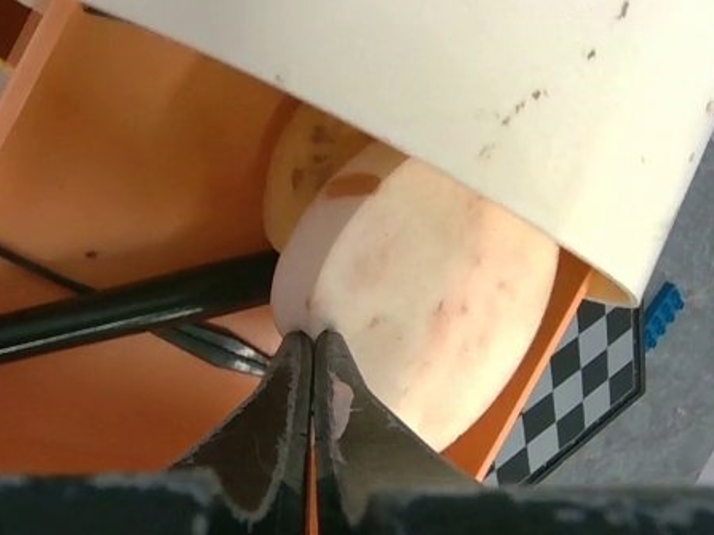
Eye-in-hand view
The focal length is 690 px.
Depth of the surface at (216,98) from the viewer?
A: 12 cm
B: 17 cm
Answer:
B: 17 cm
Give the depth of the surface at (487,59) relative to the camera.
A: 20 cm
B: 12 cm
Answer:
B: 12 cm
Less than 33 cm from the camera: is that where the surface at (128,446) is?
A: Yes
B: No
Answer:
A: Yes
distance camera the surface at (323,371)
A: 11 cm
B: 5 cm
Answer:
A: 11 cm
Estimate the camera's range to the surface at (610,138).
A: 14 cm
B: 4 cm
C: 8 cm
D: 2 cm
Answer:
A: 14 cm
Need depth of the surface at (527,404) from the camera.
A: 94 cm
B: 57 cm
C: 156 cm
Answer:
B: 57 cm
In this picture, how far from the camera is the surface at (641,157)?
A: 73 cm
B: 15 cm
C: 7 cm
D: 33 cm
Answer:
B: 15 cm
